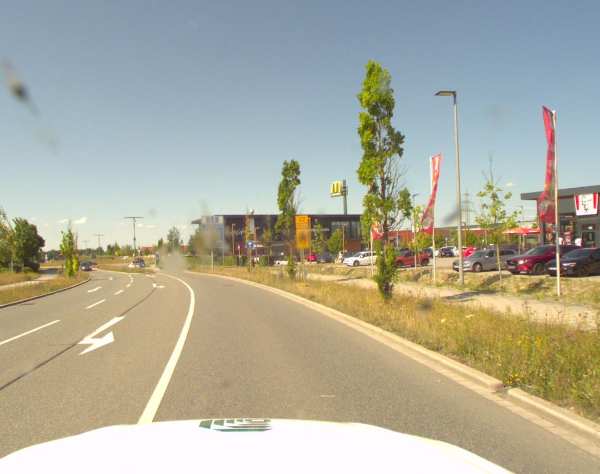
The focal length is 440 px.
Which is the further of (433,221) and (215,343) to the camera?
(433,221)

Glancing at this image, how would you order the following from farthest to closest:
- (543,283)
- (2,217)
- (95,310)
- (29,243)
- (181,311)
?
1. (29,243)
2. (2,217)
3. (543,283)
4. (95,310)
5. (181,311)

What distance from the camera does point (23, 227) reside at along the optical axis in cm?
6321

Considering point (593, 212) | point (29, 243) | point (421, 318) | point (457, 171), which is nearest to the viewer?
point (421, 318)

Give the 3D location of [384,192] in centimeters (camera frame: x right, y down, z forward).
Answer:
(221, -120, 1264)

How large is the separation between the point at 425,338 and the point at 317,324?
307 centimetres

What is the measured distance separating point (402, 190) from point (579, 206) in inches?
1632

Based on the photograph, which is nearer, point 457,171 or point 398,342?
point 398,342

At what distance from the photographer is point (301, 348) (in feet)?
24.1

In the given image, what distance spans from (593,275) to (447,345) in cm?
2221

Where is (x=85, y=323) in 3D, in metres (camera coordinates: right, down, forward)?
(-5.25, 2.08, 9.96)

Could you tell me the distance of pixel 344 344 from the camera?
7669 mm

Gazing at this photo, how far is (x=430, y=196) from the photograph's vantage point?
77.3ft

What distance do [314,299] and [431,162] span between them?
13.4m

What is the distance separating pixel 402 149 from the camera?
42.0 feet

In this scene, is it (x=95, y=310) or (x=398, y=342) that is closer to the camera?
(x=398, y=342)

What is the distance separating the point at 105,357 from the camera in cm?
640

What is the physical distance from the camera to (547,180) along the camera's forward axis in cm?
1649

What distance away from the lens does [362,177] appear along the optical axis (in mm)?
12425

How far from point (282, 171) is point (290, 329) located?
572 inches

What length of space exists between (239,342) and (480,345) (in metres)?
3.77

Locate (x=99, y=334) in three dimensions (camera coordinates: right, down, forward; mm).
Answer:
(-4120, 1972, 8391)

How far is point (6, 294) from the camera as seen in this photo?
19534 millimetres
